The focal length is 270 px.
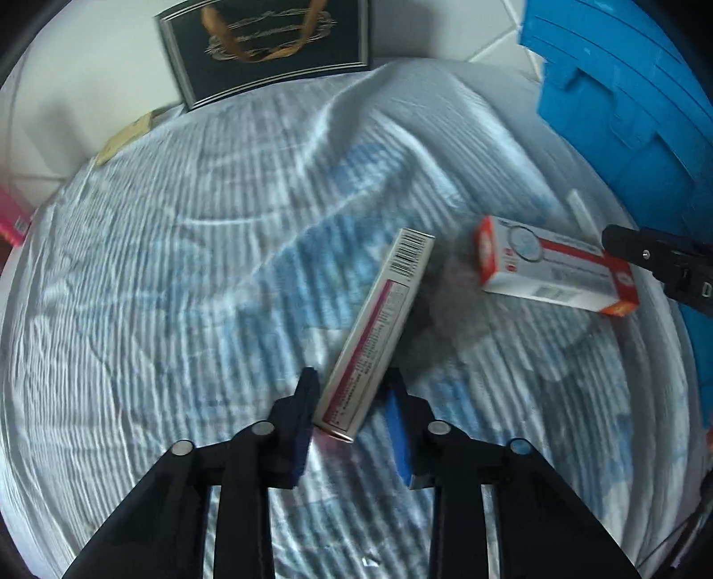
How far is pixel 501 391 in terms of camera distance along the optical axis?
0.118 meters

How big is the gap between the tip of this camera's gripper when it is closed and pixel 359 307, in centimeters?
3.5

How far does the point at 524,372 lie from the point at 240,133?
0.999 feet

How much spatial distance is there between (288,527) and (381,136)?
27.8 centimetres

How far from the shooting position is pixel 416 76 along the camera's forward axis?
28.6cm

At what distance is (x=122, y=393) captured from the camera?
11.8 cm

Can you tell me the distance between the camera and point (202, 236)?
6.42 inches

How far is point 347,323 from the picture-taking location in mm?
135

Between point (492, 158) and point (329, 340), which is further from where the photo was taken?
point (492, 158)

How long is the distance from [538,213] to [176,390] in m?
0.269

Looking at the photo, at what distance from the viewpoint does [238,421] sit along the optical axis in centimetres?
11.5

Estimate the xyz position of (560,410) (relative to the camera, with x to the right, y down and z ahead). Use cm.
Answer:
(11.5, 5.9, 11.1)

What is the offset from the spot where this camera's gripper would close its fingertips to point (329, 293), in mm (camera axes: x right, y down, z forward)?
(-11, -40, 12)

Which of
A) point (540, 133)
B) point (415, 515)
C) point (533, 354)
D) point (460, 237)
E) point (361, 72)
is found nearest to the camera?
point (415, 515)

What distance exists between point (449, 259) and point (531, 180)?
13.3 cm

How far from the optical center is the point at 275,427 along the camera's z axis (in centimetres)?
7.7

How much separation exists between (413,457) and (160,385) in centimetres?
13.6

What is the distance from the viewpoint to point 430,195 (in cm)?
17.2

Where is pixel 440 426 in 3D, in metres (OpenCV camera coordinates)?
(0.028, 0.038, 0.077)

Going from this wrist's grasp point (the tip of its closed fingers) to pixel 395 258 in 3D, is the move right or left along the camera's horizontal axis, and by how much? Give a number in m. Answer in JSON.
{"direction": "right", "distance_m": 0.021}

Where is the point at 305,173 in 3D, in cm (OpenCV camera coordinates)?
(-3.3, -9.5, 18.3)

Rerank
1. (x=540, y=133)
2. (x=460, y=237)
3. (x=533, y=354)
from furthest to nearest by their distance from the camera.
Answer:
(x=540, y=133), (x=460, y=237), (x=533, y=354)

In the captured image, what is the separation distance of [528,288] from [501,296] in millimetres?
17

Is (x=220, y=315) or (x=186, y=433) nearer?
(x=186, y=433)

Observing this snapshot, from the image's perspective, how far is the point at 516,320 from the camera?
0.133 m

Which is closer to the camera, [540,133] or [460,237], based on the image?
[460,237]

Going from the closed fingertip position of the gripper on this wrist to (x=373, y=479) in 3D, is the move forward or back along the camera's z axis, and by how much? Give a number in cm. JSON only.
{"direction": "back", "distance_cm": 2.6}
